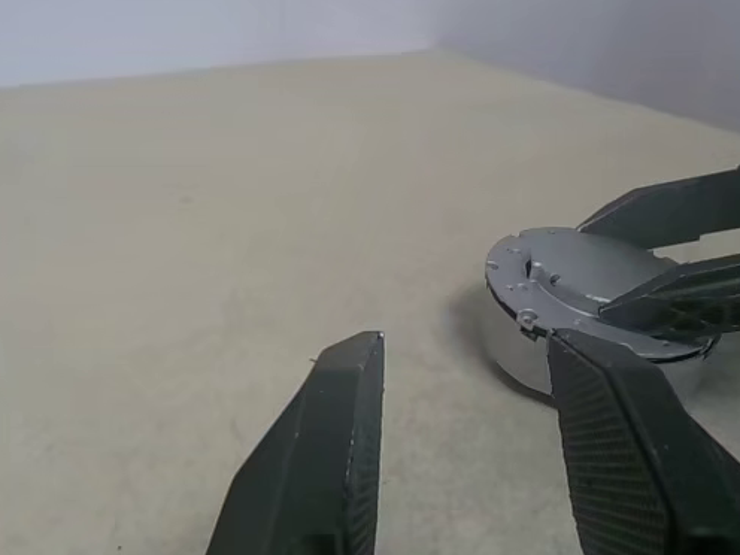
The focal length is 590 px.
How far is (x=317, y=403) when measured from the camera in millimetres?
74

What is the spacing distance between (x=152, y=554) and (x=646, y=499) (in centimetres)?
14.0

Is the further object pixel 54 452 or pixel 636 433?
pixel 54 452

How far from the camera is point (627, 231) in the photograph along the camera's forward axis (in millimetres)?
235

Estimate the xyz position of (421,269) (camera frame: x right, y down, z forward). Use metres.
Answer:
(0.025, -0.004, 0.285)

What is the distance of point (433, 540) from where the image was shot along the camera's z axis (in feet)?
0.526

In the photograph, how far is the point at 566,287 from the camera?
20.2 cm

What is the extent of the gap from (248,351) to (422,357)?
0.067 meters

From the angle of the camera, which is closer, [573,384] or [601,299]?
[573,384]

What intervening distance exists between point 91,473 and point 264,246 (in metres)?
0.144

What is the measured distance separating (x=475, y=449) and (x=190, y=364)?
0.357 feet

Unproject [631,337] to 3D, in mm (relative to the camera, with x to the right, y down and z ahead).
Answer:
(85, 20, 186)

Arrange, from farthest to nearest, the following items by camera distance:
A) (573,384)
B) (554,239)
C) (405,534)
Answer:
(554,239), (405,534), (573,384)

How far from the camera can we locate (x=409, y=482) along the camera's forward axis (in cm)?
17.7

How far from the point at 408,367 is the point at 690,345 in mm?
97

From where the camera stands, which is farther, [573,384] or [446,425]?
[446,425]

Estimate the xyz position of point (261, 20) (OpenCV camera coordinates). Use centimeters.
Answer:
(-12.1, -29.0, 67.6)

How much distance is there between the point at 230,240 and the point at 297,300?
64mm

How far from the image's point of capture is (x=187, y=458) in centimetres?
18.5

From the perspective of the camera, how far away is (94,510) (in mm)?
168

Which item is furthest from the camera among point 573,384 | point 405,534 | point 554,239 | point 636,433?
point 554,239

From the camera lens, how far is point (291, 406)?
7.4cm

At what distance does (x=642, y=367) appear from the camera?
0.076 metres
